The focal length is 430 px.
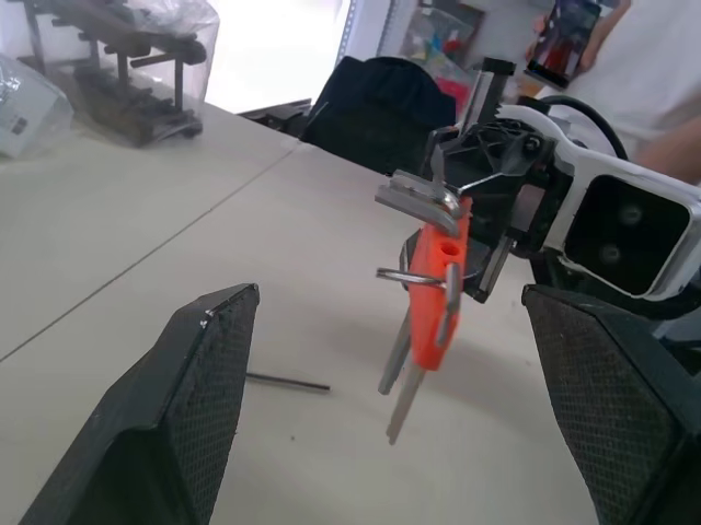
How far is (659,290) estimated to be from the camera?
6.31 inches

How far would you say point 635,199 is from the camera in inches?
6.26

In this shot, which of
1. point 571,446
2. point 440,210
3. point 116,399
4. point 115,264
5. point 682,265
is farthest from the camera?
point 115,264

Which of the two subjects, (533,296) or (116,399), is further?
(533,296)

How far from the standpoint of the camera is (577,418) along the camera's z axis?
0.258ft

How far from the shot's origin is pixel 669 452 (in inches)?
2.26

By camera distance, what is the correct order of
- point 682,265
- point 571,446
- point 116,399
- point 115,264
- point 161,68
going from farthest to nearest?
point 161,68, point 115,264, point 682,265, point 571,446, point 116,399

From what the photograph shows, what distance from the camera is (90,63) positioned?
44.9 centimetres

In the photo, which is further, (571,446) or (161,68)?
(161,68)

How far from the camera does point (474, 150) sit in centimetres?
16.0

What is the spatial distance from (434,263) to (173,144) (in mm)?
522

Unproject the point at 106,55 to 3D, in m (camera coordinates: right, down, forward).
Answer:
(-0.257, -0.219, 0.447)

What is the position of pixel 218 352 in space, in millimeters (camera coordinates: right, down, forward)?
(-23, 15, 75)

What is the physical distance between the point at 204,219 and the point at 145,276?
108 mm

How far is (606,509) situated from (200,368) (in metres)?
0.069

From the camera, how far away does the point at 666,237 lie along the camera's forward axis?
15.4cm

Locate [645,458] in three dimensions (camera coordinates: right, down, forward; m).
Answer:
(0.042, 0.028, 0.061)

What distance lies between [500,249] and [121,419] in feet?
0.510

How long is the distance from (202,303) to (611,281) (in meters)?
0.159

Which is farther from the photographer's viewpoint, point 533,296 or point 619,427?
point 533,296

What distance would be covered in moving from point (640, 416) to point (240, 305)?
71 millimetres

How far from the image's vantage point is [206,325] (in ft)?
0.236

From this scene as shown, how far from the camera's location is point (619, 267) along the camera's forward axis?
169mm
